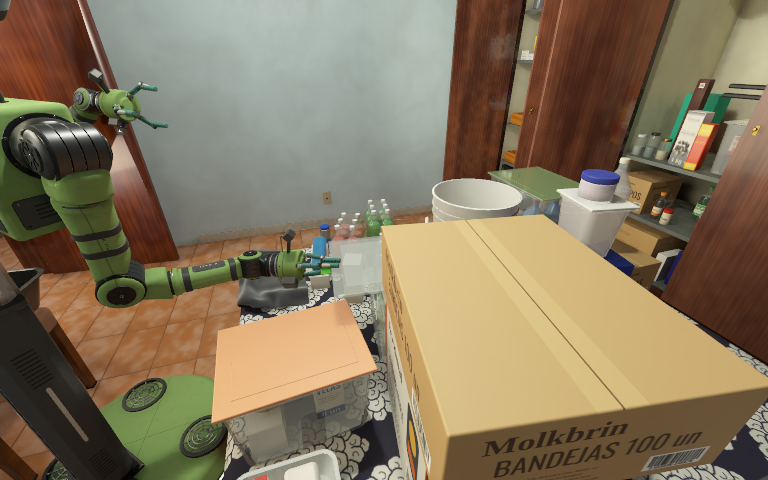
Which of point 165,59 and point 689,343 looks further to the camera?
point 165,59

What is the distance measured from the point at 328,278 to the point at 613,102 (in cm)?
180.5

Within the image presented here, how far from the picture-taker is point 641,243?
1.984m

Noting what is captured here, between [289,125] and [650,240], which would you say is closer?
[650,240]

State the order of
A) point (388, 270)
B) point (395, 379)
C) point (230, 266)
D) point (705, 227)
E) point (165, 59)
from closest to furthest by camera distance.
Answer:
point (388, 270)
point (395, 379)
point (230, 266)
point (705, 227)
point (165, 59)

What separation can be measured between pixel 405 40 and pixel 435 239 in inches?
92.15

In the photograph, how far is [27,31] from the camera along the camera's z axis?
1.689 metres

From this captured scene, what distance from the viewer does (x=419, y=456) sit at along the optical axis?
1.598 ft

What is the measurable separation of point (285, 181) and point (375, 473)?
231.8cm

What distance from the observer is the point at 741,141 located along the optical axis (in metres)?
1.427

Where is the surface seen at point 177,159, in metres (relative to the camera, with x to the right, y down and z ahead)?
(-1.474, -0.575, 2.357)

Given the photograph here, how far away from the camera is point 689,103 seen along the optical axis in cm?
172.4

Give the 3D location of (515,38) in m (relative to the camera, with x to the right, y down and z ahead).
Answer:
(1.034, -1.584, 2.595)

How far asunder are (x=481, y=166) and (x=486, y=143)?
0.684ft

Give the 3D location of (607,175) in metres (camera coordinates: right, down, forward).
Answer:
(0.623, -0.180, 0.920)

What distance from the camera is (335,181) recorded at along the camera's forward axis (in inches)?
109.51

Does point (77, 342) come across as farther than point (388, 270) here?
Yes

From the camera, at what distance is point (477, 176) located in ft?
10.133

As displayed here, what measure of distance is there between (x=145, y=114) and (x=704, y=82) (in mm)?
3223

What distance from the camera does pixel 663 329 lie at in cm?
41.7

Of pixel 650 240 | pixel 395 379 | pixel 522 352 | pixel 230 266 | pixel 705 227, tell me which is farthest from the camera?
pixel 650 240

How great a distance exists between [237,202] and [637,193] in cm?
275.4

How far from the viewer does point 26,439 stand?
4.265 ft
